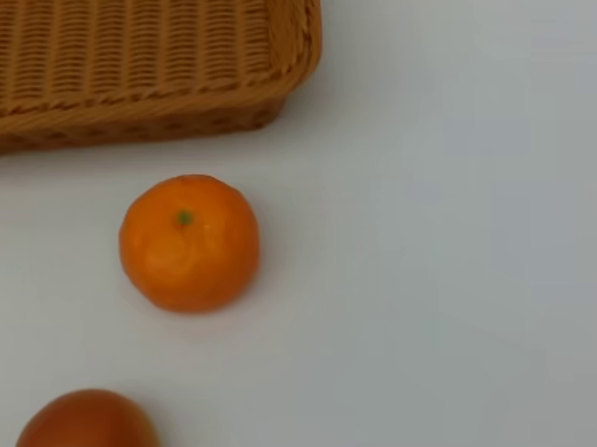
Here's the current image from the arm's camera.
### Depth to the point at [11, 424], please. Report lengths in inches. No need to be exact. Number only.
16

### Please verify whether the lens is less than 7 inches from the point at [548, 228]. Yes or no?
No.

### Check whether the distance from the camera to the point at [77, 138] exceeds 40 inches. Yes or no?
No.

